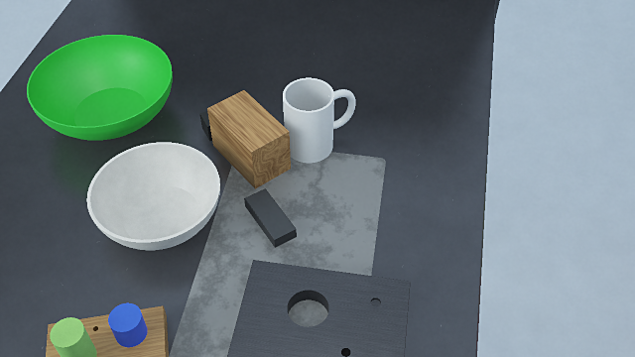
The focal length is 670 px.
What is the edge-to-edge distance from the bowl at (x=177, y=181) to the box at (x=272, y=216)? around 1.4in
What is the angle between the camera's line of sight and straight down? around 41 degrees
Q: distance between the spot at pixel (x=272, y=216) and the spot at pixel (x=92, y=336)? around 9.6in
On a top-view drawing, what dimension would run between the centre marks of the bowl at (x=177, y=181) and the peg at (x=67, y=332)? around 8.1in
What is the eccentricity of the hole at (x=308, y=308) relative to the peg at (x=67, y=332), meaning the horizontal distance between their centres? around 9.4in
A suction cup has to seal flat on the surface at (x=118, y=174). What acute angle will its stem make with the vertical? around 65 degrees
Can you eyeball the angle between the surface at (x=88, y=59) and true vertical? around 32 degrees
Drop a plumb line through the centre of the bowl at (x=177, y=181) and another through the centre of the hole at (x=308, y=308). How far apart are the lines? around 9.1in
